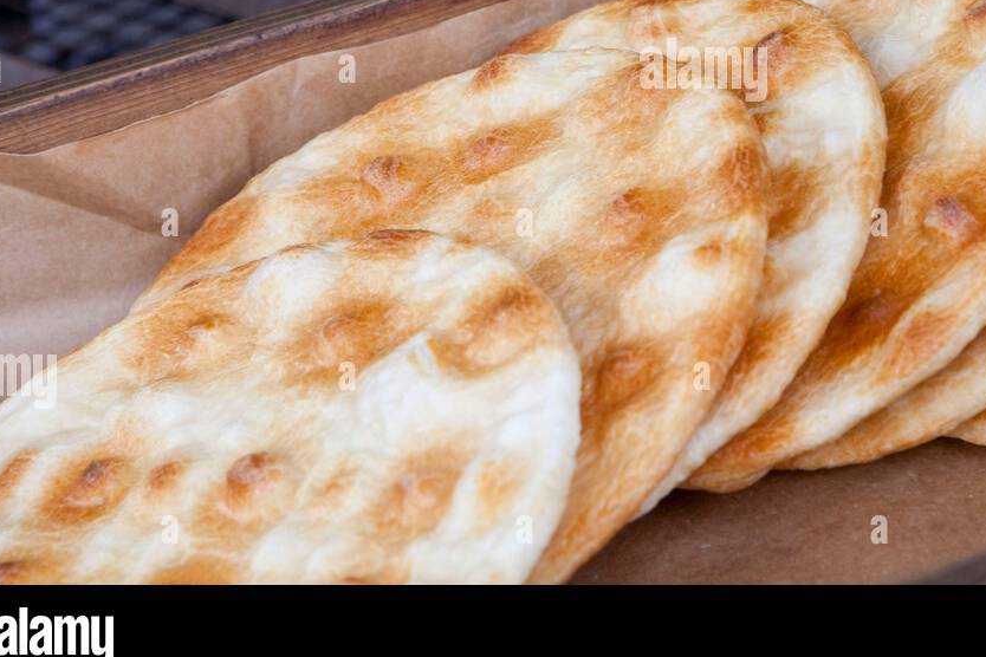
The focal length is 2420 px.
Prompt: Camera distance of the flatbread at (566, 225) (cm)? Return JSON.
Response: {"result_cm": 65.8}

